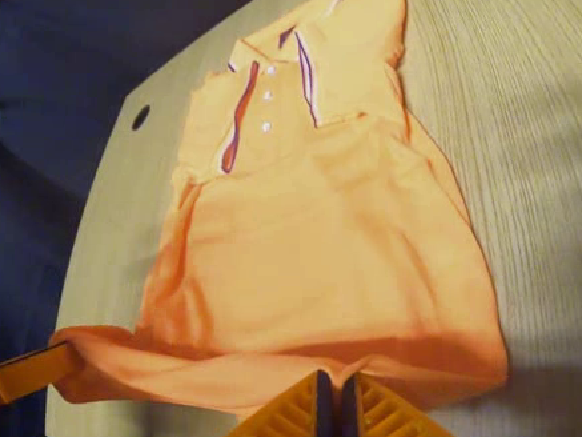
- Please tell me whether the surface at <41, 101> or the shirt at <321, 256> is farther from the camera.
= surface at <41, 101>
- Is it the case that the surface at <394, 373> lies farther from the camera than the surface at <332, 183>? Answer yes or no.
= no
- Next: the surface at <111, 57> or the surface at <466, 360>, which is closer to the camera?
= surface at <466, 360>
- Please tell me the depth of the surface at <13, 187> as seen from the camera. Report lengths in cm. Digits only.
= 82.0
